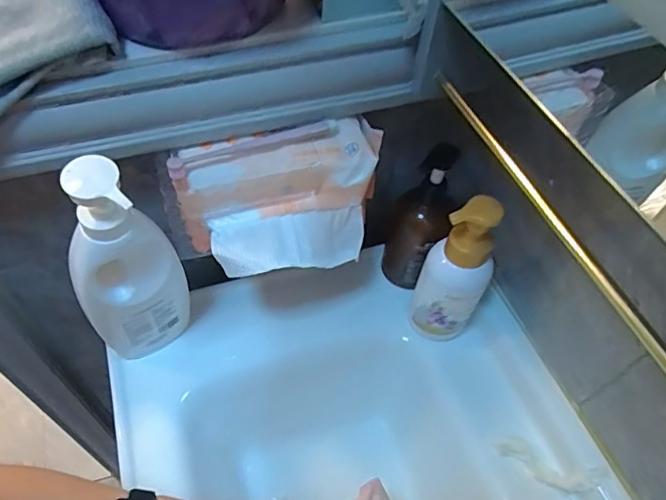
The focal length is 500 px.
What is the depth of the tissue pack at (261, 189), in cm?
55.5
